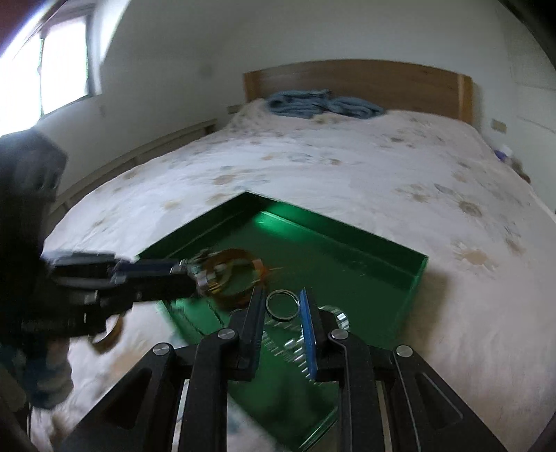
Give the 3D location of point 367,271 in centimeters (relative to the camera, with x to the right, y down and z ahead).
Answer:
(9.7, 4.0, 23.2)

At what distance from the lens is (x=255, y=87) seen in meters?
1.507

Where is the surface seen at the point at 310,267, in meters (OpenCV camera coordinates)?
(0.033, 0.036, 0.251)

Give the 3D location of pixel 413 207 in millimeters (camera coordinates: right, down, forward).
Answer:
(225, -51, 318)

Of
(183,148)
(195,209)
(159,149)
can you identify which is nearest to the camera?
(195,209)

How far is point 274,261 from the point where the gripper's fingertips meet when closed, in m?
0.136

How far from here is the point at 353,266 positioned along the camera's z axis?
0.793ft

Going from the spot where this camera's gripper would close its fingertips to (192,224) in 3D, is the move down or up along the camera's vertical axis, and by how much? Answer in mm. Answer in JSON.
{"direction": "up", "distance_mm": 56}

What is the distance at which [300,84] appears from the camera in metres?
1.360

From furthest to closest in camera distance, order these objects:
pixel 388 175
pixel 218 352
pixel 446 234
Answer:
pixel 388 175 → pixel 446 234 → pixel 218 352

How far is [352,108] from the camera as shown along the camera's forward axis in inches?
42.62

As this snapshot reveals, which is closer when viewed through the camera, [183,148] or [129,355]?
[129,355]

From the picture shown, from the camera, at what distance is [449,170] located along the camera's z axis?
45.2cm

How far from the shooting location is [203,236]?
1.056 ft

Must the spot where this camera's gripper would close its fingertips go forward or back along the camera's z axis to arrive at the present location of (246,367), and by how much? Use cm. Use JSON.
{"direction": "back", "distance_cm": 6.3}

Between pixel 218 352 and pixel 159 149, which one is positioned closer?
pixel 218 352

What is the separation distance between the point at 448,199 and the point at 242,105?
193.8cm

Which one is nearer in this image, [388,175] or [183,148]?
[388,175]

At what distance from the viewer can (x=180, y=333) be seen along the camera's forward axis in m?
0.181

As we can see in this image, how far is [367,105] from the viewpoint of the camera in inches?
41.98

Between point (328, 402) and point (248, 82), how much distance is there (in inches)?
79.60

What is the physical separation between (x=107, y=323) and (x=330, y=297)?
0.941ft

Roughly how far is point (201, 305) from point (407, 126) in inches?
47.84

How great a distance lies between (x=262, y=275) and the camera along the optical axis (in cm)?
23.4

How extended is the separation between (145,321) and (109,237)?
0.304 m

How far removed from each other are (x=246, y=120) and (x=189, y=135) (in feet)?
2.420

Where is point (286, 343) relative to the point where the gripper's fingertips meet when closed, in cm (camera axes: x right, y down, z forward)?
(0.2, 5.7, 4.4)
